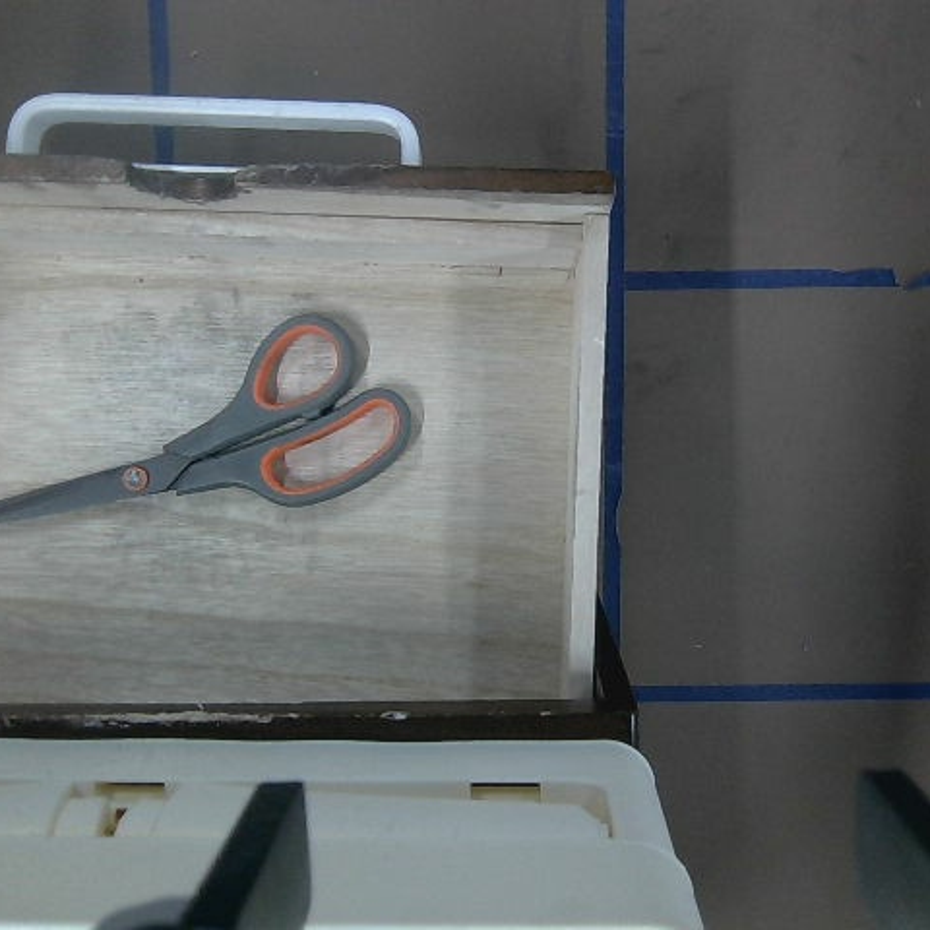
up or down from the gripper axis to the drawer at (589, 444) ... up
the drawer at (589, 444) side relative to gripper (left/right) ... right
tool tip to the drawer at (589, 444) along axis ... 0.190 m
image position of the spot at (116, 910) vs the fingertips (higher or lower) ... lower
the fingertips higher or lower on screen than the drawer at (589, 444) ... lower
